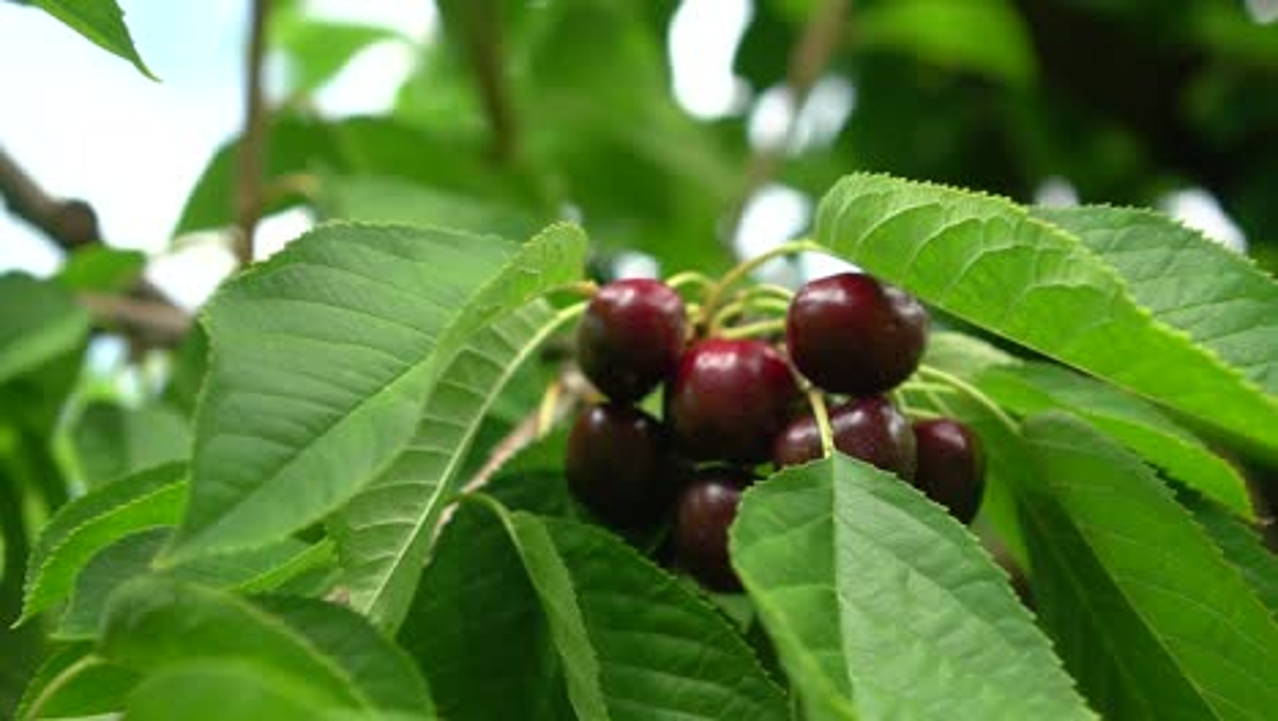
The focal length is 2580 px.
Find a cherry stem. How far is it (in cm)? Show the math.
Location: (752, 266)
Edge pixels: (705, 299), (815, 241)
Apparent span = √((815 − 705)² + (299 − 241)²) = 124 px
True span ≈ 2.2 cm
Depth = focal length × true span / apparent span = 2580 × 2.2 / 124 = 45.8 cm
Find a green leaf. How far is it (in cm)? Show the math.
Location: (339, 367)
Edge pixels: (170, 558), (574, 230)
Apparent span = √((574 − 170)² + (558 − 230)²) = 520 px
True span ≈ 7.4 cm
Depth = focal length × true span / apparent span = 2580 × 7.4 / 520 = 36.7 cm
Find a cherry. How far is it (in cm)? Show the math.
Location: (856, 334)
Edge pixels: (787, 326), (924, 342)
Apparent span = √((924 − 787)² + (342 − 326)²) = 138 px
True span ≈ 2.2 cm
Depth = focal length × true span / apparent span = 2580 × 2.2 / 138 = 41.1 cm
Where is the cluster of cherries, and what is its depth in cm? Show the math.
Location: (752, 411)
Edge pixels: (572, 432), (965, 427)
Apparent span = √((965 − 572)² + (432 − 427)²) = 393 px
True span ≈ 6.4 cm
Depth = focal length × true span / apparent span = 2580 × 6.4 / 393 = 42.0 cm
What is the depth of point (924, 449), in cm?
42.1
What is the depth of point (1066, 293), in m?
0.376
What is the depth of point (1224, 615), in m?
0.402
